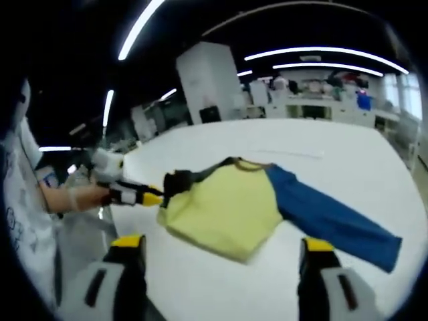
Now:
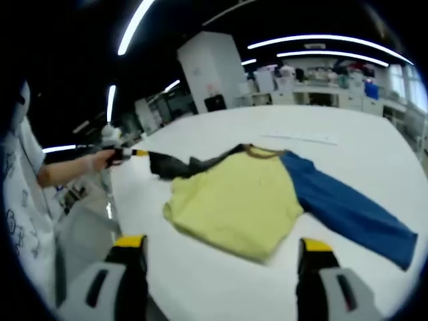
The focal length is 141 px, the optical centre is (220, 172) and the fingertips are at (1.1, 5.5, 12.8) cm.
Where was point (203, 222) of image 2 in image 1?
[194, 227]
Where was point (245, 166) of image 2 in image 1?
[232, 178]
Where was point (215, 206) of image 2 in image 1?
[204, 213]
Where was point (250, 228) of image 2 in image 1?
[234, 232]
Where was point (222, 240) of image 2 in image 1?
[209, 242]
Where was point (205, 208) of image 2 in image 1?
[196, 215]
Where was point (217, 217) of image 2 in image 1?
[206, 223]
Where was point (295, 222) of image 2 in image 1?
[274, 228]
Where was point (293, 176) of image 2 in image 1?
[276, 187]
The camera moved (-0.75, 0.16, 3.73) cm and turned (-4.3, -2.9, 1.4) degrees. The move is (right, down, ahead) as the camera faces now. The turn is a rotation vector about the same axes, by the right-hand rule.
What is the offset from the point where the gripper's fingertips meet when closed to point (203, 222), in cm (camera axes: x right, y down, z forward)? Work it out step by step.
Same point in image 1: (194, 227)
Lens distortion: small
Corrected for the turn = (194, 227) rotated by (4.3, 2.9, -1.4) degrees = (203, 215)
Parallax in y = 215 − 222 = -7 px, too small to triangulate
Depth by eye ≈ 25.0 cm
Right of the camera ≈ -3.2 cm
Down from the camera ≈ 9.4 cm
Offset = (right, down, depth) − fingertips = (-3.2, 9.4, 25.0) − (1.1, 5.5, 12.8) = (-4.3, 3.9, 12.2) cm
Between the fingers? no
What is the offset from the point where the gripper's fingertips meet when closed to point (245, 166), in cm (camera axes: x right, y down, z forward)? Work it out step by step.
Same point in image 1: (232, 178)
Lens distortion: small
Corrected for the turn = (232, 178) rotated by (4.3, 2.9, -1.4) degrees = (239, 167)
Parallax in x = 239 − 245 = -6 px, too small to triangulate
Depth by eye ≈ 38.0 cm
Right of the camera = (x − centre x) × depth / focal length = (245 − 220) × 38.0 / 141 = 6.7 cm
Down from the camera = (y − centre y) × depth / focal length = (166 − 172) × 38.0 / 141 = -1.6 cm
Offset = (right, down, depth) − fingertips = (6.7, -1.6, 38.0) − (1.1, 5.5, 12.8) = (5.6, -7.1, 25.2) cm
Between the fingers? no
